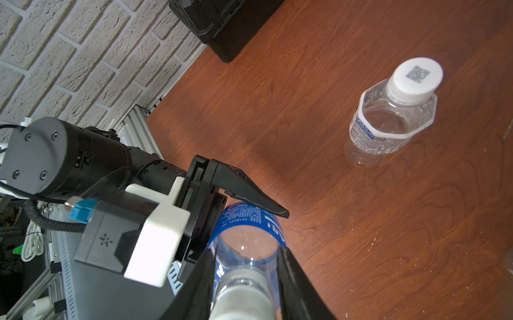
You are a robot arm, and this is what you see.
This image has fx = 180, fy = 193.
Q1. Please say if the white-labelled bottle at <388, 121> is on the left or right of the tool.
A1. right

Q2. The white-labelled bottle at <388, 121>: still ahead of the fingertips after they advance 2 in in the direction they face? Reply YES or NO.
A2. YES

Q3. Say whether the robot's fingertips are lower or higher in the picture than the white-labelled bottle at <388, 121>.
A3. lower

